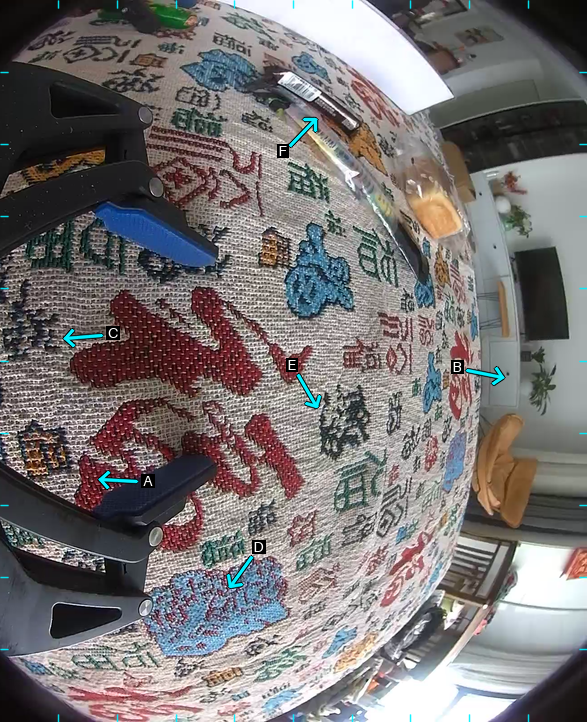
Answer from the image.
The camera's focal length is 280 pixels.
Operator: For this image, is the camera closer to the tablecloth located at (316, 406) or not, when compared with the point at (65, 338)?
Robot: No.
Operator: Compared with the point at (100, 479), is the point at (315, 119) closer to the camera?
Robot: No.
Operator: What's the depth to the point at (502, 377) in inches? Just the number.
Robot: 77
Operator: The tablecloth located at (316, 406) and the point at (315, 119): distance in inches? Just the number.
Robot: 8
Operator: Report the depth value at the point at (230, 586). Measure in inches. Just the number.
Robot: 5
